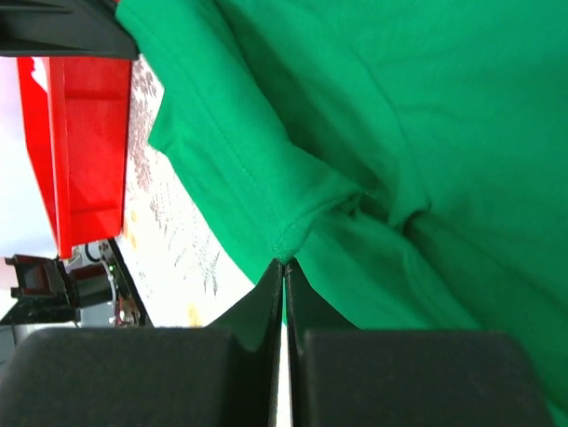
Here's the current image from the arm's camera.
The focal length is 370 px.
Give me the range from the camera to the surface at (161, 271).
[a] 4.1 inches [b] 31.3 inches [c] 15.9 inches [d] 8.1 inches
[c]
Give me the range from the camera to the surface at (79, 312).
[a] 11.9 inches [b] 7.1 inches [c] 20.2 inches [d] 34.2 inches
[c]
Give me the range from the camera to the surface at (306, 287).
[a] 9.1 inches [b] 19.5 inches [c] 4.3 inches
[c]
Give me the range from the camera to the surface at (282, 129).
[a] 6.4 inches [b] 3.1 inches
[a]
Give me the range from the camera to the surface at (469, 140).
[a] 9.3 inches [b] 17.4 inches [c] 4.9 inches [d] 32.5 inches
[c]
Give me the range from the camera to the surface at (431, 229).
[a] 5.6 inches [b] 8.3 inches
[a]
